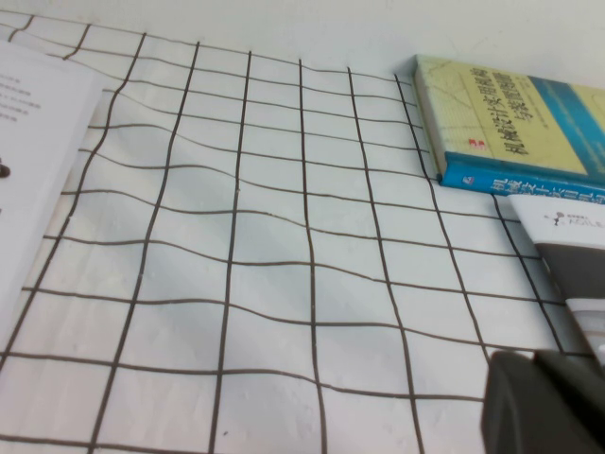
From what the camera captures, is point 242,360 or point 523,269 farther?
point 523,269

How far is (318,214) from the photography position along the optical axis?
38.3 cm

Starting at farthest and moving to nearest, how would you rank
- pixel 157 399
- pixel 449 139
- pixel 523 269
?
pixel 449 139 → pixel 523 269 → pixel 157 399

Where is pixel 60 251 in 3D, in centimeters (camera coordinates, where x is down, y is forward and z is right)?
(0.6, 31.7, -13.2)

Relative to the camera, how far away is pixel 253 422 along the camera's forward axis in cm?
26.1

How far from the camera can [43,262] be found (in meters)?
0.308

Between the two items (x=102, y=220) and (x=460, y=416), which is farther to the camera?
(x=102, y=220)

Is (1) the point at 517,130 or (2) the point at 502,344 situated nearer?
(2) the point at 502,344

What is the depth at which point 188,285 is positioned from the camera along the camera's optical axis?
0.313m

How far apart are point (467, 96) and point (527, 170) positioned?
110 millimetres

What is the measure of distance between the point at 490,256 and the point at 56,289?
26.5 centimetres

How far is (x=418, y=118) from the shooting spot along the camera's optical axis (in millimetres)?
509

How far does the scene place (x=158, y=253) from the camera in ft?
1.072

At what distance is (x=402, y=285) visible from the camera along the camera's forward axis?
34.6 cm

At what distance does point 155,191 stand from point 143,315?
0.101 meters

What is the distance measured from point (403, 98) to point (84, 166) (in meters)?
0.297

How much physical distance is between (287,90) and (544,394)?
442mm

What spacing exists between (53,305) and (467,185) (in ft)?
0.973

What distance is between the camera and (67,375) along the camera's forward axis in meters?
0.262

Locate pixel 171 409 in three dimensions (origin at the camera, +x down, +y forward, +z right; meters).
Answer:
(0.076, 0.259, -0.058)

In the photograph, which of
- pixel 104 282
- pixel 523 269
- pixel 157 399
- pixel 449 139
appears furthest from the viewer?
pixel 449 139

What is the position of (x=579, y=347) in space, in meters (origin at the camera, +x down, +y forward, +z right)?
(0.062, 0.332, 0.160)

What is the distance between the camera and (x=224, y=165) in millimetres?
403
